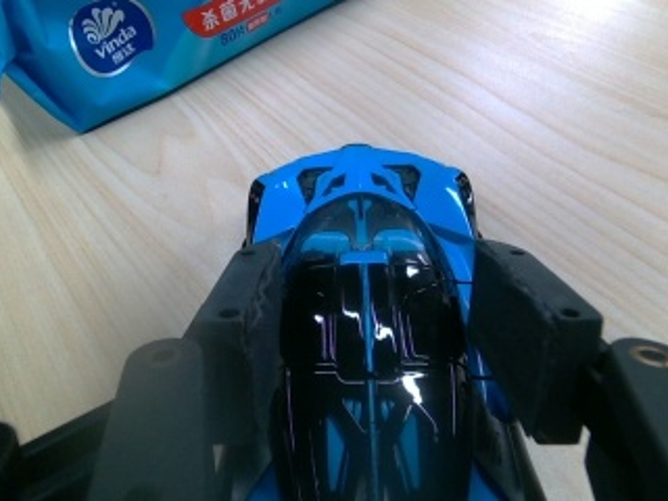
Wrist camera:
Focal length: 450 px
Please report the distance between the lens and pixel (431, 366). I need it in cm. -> 8.1 cm
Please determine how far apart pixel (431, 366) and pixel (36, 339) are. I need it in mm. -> 125 mm
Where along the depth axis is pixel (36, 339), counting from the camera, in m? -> 0.141 m
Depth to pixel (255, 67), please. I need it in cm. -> 22.0 cm
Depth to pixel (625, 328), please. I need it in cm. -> 12.9 cm
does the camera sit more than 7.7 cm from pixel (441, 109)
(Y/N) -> Y
